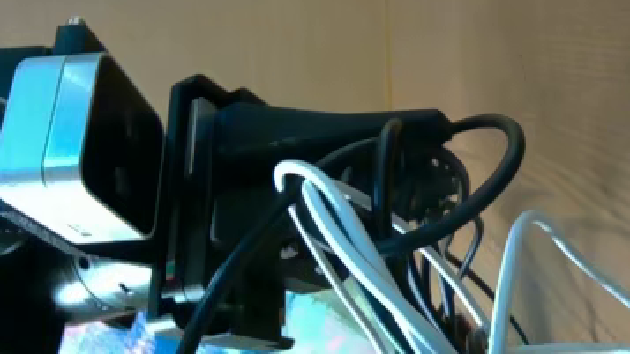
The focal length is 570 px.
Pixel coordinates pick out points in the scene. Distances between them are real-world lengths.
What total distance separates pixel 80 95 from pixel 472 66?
447mm

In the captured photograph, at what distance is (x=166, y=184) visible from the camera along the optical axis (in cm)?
20.5

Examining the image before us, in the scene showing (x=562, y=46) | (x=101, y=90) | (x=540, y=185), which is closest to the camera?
(x=101, y=90)

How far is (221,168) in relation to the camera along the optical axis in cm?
20.7

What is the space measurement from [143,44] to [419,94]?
42.0cm

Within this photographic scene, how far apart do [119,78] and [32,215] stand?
4.5 centimetres

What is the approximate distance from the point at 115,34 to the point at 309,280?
778mm

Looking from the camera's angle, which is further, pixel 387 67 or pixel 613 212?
pixel 387 67

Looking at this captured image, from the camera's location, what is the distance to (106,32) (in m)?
0.902

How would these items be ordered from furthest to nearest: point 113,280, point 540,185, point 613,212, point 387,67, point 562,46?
point 387,67
point 540,185
point 562,46
point 613,212
point 113,280

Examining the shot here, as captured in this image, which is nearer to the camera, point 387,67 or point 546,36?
point 546,36

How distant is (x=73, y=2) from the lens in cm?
89.2

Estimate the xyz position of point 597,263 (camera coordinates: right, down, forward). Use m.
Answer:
(0.177, 0.054, 0.335)

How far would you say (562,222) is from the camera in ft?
1.243

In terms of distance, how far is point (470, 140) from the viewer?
0.566 metres

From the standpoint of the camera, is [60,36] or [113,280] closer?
[60,36]

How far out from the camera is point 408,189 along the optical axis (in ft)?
0.637

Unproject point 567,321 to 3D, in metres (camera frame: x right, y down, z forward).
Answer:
(0.180, 0.103, 0.381)

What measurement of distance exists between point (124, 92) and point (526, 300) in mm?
380

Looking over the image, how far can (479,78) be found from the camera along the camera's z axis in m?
0.530

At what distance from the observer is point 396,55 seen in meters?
0.884

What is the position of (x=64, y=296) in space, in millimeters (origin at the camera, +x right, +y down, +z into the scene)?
(-107, 53, 263)
